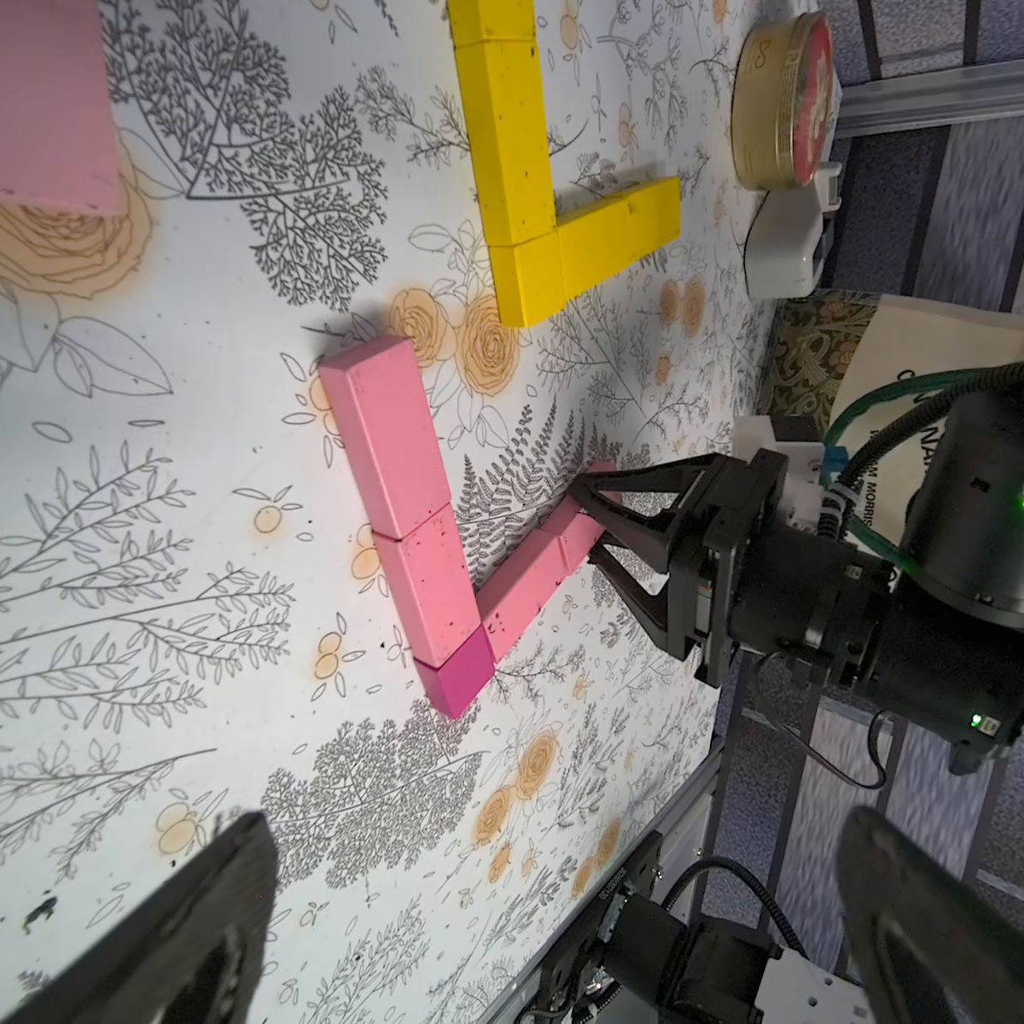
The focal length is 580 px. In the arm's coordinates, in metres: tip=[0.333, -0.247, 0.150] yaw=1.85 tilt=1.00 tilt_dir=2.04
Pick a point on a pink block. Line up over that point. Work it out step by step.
Pink block: at (373, 378)
Where the gripper would land: (172, 622)
Gap right in the image ≈ 0.060 m
Gap up in the image ≈ 0.059 m
Image right, in the arm's axes = (cos(yaw), sin(yaw)) = (cos(1.85), sin(1.85)) = (-0.276, 0.961)
Image up, in the arm's axes = (-sin(yaw), cos(yaw)) = (-0.961, -0.276)
Move = gap right × image right + gap up × image up = 0.060 × (-0.276, 0.961) + 0.059 × (-0.961, -0.276) = (-0.073, 0.041) m
Goal = tip + move = (0.333, -0.247) + (-0.073, 0.041) = (0.260, -0.206) m
Length of the move = √((-0.073)² + 0.041²) = 0.084 m
Lined up before moving (within 0.02 m)? 0.084 ≥ 0.02, so no
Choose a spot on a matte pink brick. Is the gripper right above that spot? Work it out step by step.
Matte pink brick: at (424, 563)
Where the gripper would land: (172, 622)
Gap right in the image ≈ 0.079 m
Gap up in the image ≈ -0.007 m, after correcting for the viewing angle (in raw pixels, the point is above the landing spot)
Image right, in the arm's axes = (cos(yaw), sin(yaw)) = (cos(1.85), sin(1.85)) = (-0.276, 0.961)
Image up, in the arm's axes = (-sin(yaw), cos(yaw)) = (-0.961, -0.276)
Move = gap right × image right + gap up × image up = 0.079 × (-0.276, 0.961) + (-0.007) × (-0.961, -0.276) = (-0.015, 0.078) m
Goal = tip + move = (0.333, -0.247) + (-0.015, 0.078) = (0.318, -0.169) m
Length of the move = √((-0.015)² + 0.078²) = 0.079 m
Lined up (within 0.02 m)? 0.079 ≥ 0.02, so no
